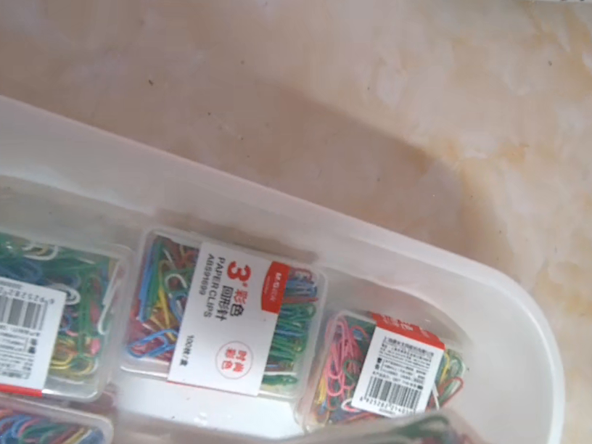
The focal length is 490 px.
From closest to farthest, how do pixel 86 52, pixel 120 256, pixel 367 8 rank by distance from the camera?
1. pixel 120 256
2. pixel 86 52
3. pixel 367 8

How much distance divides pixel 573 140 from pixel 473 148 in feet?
0.203

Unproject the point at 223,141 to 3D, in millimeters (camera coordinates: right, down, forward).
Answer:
(-28, -29, 211)

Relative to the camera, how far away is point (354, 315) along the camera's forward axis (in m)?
0.198

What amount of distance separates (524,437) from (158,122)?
18.7 cm

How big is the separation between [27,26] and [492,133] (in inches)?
7.80

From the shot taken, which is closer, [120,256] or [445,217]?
[120,256]

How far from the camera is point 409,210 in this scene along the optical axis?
227mm

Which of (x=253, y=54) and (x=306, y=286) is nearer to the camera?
(x=306, y=286)

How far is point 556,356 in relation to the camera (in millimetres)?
171

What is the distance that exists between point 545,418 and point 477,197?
104mm

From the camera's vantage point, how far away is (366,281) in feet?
0.693

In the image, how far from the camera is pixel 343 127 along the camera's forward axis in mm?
222

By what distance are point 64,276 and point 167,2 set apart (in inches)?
4.21

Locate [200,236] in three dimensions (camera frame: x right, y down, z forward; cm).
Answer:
(-3.4, 0.6, 18.7)

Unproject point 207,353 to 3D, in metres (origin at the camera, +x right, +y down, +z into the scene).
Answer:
(-0.031, 0.045, 0.178)

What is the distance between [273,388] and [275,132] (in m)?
0.100

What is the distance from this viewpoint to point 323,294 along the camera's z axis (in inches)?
7.57

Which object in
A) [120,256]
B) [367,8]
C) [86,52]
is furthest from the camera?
[367,8]

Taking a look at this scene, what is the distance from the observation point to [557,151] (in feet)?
0.810

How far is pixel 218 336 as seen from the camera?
179 millimetres

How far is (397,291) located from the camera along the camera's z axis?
8.11 inches
